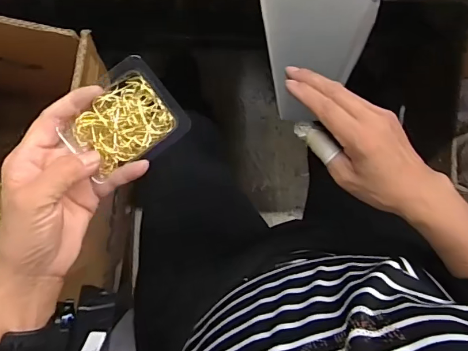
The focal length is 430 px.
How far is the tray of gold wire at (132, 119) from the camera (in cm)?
33.6
